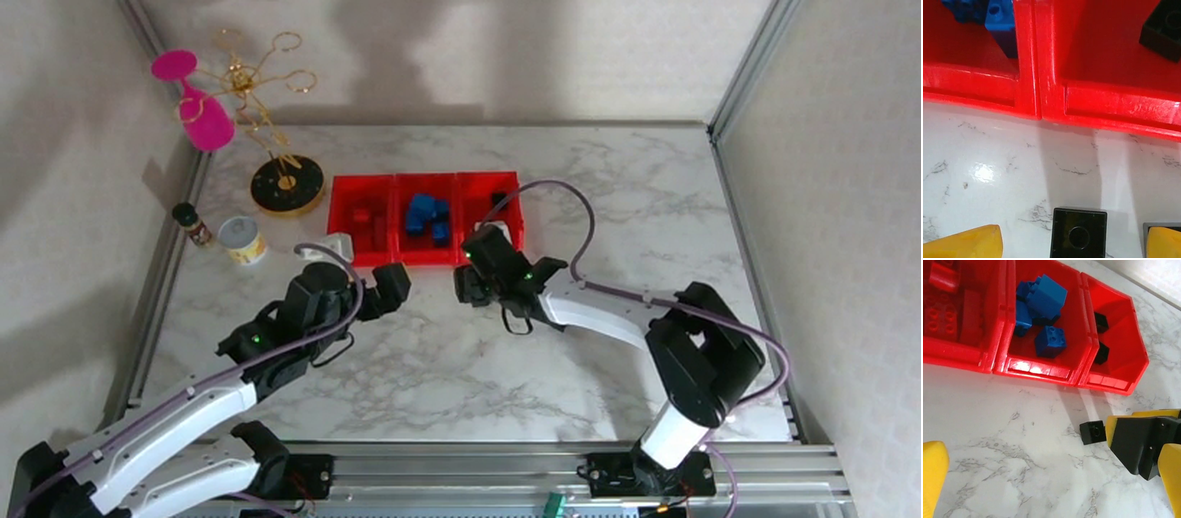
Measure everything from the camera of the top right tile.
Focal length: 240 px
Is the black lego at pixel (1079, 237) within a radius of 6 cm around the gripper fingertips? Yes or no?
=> yes
